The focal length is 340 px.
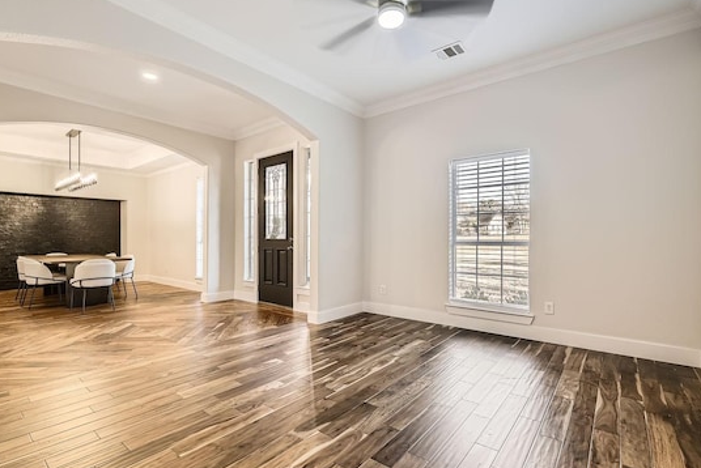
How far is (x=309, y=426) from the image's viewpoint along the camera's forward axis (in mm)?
2019

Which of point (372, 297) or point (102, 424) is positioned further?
point (372, 297)

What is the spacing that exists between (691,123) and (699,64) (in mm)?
500

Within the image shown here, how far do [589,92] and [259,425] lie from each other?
4.13 metres

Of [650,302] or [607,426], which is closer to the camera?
[607,426]

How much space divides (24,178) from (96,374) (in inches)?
297

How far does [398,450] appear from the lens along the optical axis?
1.79 m

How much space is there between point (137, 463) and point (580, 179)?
4163 mm

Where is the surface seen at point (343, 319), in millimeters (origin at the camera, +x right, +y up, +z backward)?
(-98, -1173, -4672)

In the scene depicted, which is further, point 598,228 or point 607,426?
point 598,228

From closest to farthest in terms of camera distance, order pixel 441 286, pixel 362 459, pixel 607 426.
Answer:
pixel 362 459 < pixel 607 426 < pixel 441 286

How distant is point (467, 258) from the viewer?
422 centimetres

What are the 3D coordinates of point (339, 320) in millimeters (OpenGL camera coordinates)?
(-150, -1175, -4610)

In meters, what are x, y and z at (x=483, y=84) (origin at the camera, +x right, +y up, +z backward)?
(1.58, 1.78, -4.08)

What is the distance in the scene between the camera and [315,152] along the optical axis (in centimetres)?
455

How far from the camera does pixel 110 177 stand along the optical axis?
885cm

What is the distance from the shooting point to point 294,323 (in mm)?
4534

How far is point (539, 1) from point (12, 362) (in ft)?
18.1

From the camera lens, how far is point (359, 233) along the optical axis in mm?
5149

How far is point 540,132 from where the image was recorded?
12.1ft

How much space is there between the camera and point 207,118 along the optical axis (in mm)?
5668

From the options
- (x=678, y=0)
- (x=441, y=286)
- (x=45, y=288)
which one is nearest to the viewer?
(x=678, y=0)

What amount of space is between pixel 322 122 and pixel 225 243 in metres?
3.16
